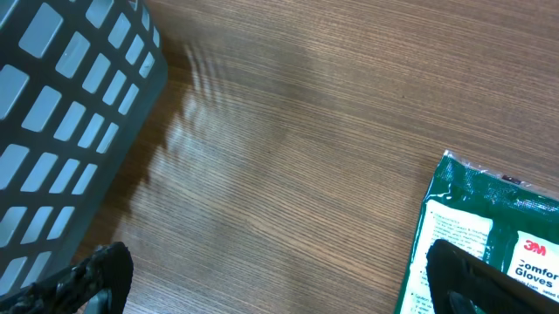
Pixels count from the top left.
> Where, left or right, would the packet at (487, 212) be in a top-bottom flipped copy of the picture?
right
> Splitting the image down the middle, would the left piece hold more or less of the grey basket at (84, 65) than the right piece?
more
